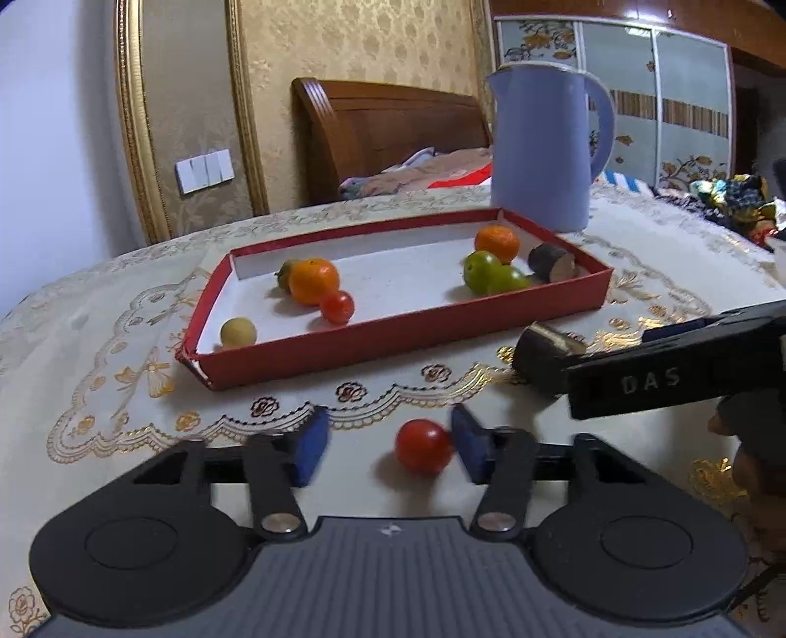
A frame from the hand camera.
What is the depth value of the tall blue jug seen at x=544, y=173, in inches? 16.8 in
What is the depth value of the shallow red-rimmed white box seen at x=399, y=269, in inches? 14.3 in
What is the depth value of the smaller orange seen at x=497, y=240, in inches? 13.5 in
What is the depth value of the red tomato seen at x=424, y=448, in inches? 6.2 in
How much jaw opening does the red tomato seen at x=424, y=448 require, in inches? 1.1 in
